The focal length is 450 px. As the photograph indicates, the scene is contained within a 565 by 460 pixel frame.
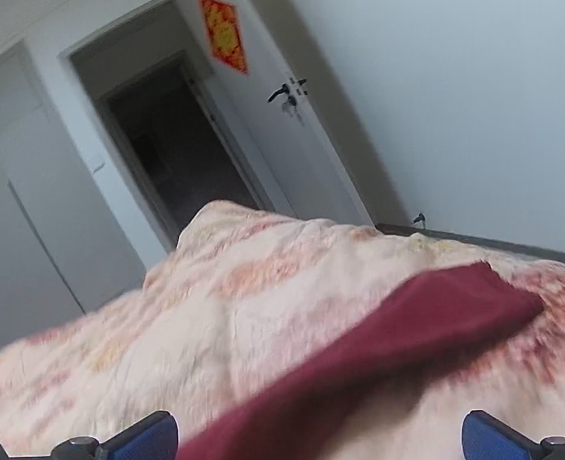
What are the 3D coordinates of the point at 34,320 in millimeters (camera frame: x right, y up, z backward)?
(-1589, -503, -2499)

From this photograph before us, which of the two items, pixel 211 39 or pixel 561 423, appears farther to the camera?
pixel 211 39

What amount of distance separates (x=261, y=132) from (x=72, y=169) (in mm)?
1181

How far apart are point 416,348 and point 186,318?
1.225 feet

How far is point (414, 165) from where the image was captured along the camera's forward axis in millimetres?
2025

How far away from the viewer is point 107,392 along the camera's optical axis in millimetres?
467

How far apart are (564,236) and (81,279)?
100.62 inches

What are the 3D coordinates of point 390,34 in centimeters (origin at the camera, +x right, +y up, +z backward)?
(41.5, 80.8, -166.2)

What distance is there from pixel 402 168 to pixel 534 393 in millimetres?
2074

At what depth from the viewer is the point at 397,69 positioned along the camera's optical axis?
175.1 centimetres

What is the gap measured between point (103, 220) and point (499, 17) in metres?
2.328

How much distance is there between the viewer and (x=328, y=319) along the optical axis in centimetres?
31.6

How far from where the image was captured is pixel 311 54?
2.323 meters

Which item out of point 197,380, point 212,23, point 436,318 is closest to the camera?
point 436,318

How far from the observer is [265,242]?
66.3 centimetres

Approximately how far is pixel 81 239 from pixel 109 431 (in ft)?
8.023

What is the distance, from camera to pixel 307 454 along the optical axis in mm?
185

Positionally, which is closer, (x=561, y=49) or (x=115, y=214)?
(x=561, y=49)

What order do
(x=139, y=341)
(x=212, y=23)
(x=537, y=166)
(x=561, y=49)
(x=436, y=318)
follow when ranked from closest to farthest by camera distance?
(x=436, y=318)
(x=139, y=341)
(x=561, y=49)
(x=537, y=166)
(x=212, y=23)

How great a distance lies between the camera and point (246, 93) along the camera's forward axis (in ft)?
8.100

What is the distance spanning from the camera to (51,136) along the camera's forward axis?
250.2 cm

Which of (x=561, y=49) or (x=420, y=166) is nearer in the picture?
(x=561, y=49)

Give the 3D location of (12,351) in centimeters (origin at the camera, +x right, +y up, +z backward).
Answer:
(-100.2, -39.6, -138.3)
